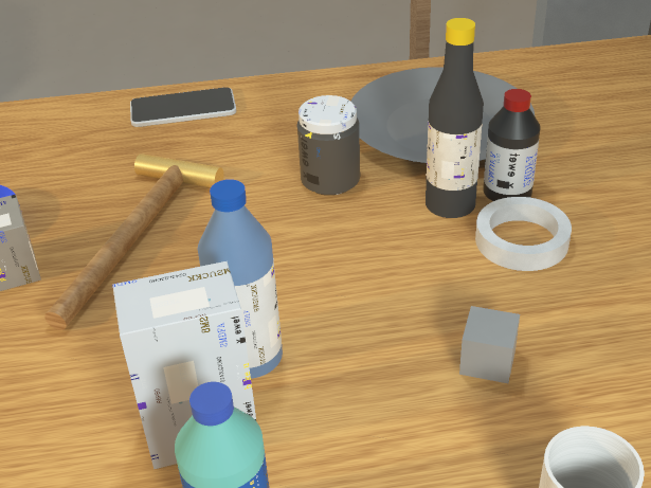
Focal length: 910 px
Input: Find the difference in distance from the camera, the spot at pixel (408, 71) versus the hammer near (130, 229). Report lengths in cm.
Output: 26.0cm
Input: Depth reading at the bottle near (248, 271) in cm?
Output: 79.7cm
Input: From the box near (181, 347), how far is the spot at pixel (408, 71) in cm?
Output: 69.9cm
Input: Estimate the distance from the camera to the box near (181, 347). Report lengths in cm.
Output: 72.1cm
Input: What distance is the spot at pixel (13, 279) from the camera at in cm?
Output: 99.1cm
